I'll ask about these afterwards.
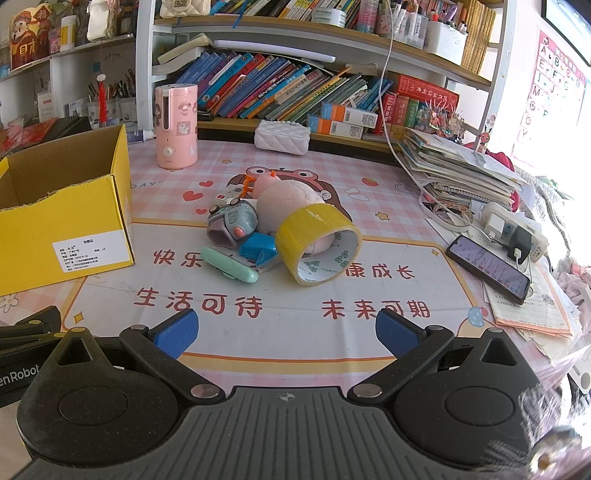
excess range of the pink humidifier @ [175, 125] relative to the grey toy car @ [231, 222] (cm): 12.9
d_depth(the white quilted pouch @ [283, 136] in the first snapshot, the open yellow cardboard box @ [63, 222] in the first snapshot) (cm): 36.5
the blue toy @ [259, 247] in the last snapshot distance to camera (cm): 30.9
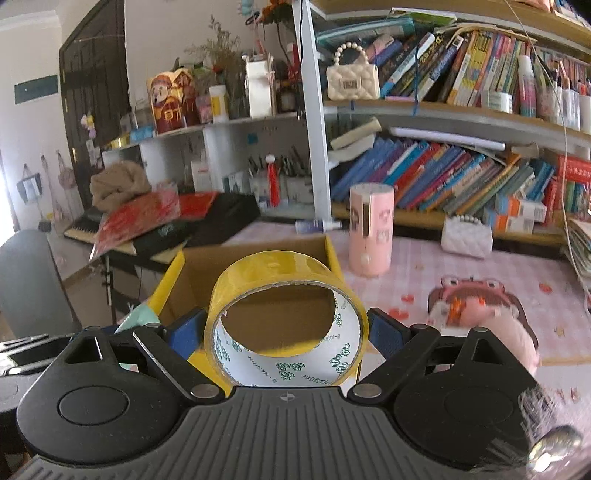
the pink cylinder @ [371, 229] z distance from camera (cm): 46.5
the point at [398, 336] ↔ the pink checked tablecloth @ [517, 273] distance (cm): 56.9
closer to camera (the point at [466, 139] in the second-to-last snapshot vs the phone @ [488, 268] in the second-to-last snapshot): phone @ [488, 268] in the second-to-last snapshot
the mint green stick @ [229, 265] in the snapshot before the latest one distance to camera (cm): 28.5
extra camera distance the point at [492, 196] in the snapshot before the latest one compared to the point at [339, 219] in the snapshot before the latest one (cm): 21.2
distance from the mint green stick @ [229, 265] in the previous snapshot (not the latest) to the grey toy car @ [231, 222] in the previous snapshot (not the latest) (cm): 5.5
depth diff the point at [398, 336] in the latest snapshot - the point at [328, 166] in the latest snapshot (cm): -59.6
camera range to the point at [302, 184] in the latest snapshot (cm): 87.7
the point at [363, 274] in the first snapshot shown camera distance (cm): 33.2
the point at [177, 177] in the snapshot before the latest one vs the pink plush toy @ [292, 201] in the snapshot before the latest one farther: point at [177, 177] in the snapshot before the latest one
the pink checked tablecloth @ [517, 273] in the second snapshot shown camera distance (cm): 43.7
